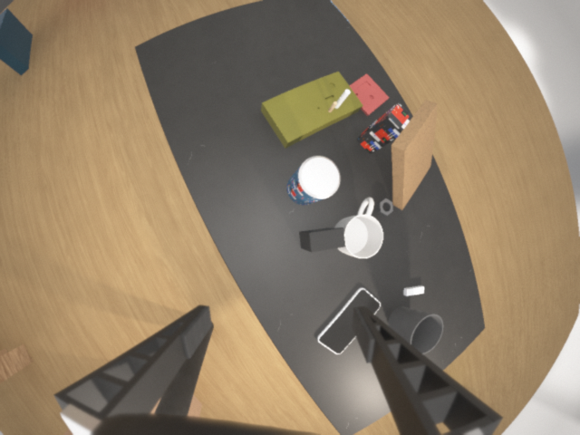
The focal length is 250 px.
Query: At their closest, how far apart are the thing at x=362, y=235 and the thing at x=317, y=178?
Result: 63 mm
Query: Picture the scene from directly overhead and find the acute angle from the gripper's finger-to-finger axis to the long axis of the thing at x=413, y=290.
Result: 1 deg
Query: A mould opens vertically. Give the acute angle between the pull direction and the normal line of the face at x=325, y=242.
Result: 0 deg
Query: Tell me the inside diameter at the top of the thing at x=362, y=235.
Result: 77 mm
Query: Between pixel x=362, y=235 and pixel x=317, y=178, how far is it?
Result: 193 mm
